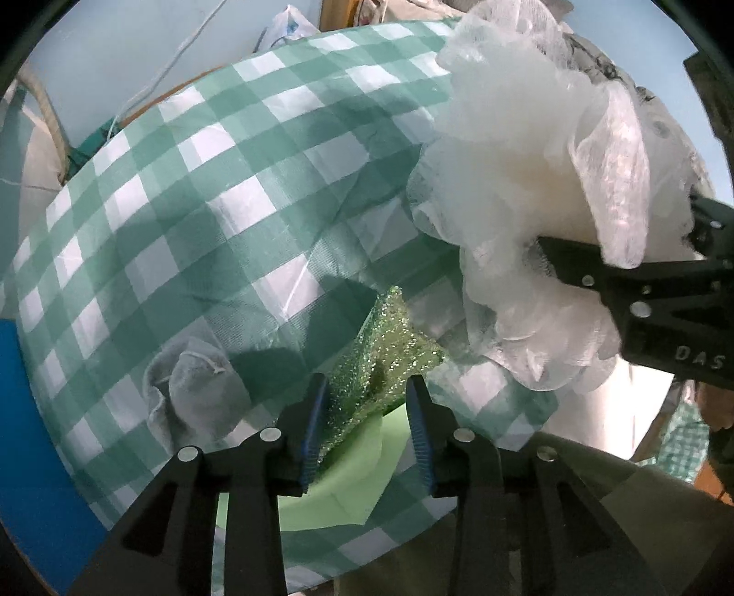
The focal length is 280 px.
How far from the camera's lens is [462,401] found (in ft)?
0.541

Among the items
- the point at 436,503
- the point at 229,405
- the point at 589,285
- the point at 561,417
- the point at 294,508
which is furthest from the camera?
the point at 561,417

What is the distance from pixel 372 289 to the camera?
15.7 cm

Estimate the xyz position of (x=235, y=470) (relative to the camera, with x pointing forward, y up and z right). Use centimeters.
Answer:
(6.1, -4.4, -3.5)

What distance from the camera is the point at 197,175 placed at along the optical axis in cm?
13.8

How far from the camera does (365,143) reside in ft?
0.525

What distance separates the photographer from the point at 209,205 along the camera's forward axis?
0.140 metres

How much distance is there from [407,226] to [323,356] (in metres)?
0.090

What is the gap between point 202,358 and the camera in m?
0.106

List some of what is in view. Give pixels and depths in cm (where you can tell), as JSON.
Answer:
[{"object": "checked table", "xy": [183, 206], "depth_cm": 13.6}, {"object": "green sponge", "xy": [385, 361], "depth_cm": 11.5}, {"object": "pale green container", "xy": [348, 481]}]

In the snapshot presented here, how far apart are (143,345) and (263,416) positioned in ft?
0.281

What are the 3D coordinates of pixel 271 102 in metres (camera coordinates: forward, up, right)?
(0.149, 0.143, -0.064)

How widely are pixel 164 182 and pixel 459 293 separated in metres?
0.204

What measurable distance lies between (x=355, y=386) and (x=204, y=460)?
0.065 m

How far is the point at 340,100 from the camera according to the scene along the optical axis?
158 mm

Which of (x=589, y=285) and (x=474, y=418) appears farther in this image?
(x=474, y=418)

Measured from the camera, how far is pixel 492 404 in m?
0.170

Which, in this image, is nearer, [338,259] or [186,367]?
[186,367]
